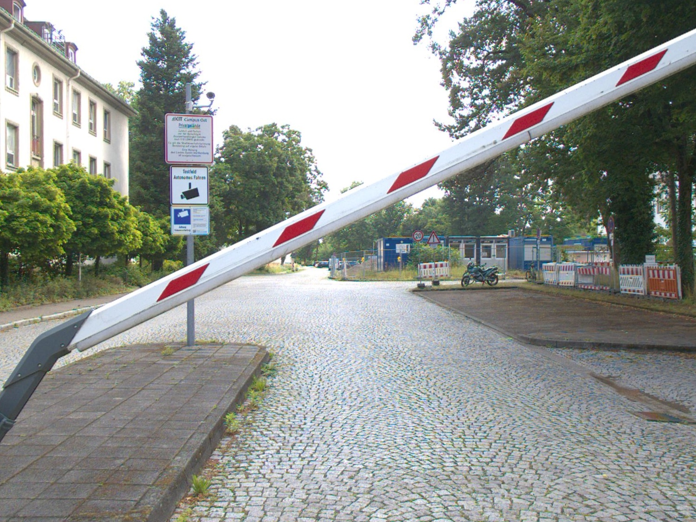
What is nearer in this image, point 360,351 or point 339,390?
point 339,390

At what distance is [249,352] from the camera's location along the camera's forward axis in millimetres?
11140

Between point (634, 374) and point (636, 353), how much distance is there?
7.30 ft

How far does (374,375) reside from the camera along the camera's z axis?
10526 millimetres

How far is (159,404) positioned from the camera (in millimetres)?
7195

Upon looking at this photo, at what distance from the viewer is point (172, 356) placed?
10.5 metres

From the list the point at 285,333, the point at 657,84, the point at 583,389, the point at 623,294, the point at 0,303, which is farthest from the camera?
the point at 623,294

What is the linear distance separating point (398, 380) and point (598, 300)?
1821cm

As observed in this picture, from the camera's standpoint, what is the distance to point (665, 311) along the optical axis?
21407 mm

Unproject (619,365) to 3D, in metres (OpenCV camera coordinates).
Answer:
(4.42, 1.62, 12.25)

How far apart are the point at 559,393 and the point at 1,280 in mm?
24635

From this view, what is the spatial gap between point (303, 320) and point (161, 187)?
36312 mm

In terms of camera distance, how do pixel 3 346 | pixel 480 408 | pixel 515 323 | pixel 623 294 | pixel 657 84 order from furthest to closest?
pixel 623 294
pixel 515 323
pixel 3 346
pixel 480 408
pixel 657 84

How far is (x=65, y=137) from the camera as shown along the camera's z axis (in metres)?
42.6

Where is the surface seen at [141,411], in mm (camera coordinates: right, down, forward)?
(-1879, 1305, 6833)

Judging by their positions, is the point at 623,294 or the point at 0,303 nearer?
the point at 0,303

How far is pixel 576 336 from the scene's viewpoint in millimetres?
15138

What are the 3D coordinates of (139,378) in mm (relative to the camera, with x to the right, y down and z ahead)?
(-2355, 1267, 8463)

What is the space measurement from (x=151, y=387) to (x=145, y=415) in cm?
156

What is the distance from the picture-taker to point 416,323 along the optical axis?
19206mm

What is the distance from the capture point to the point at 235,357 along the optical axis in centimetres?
1050

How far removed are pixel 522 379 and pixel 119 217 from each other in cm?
2397
